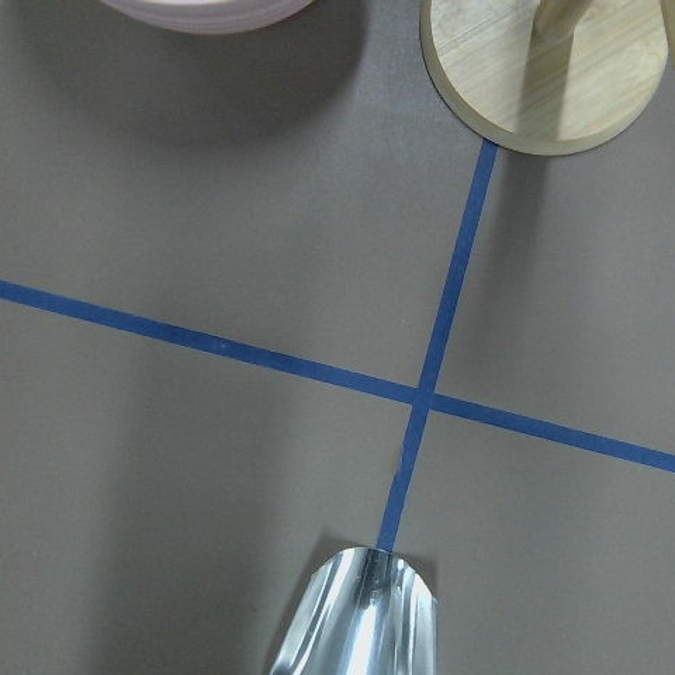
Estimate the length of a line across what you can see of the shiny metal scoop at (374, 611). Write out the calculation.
Real size ≈ 7.6 cm
Edges: (297, 611), (435, 611)
Size in pixels = 435 − 297 = 138 px
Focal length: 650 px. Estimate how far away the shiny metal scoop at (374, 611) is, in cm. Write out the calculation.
Depth = focal length × real size ÷ size in pixels = 650 × 7.6 ÷ 138 = 35.8 cm
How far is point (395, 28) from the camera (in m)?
0.387
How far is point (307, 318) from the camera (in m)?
0.374
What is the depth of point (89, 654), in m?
0.356
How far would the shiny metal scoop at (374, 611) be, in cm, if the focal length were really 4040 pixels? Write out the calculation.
Depth = focal length × real size ÷ size in pixels = 4040 × 7.6 ÷ 138 = 222.5 cm
